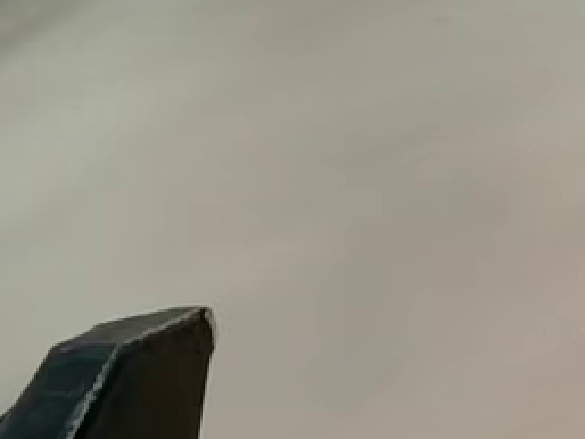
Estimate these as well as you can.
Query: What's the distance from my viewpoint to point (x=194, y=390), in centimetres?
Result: Point (x=194, y=390) sits about 9.8cm away.
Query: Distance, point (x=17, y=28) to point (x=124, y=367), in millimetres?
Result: Somewhere around 216mm.
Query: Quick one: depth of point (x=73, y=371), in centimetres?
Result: 7.5cm or so.
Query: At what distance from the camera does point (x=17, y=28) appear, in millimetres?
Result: About 273mm from the camera.
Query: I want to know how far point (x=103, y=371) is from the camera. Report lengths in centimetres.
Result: Around 7.5cm.
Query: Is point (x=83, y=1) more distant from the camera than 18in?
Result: No
